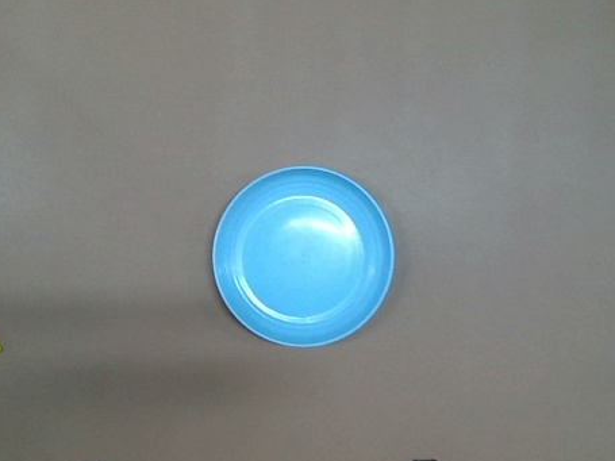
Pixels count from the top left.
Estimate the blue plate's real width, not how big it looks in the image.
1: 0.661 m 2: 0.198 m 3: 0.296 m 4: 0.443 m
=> 2
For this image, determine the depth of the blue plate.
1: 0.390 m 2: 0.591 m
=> 2
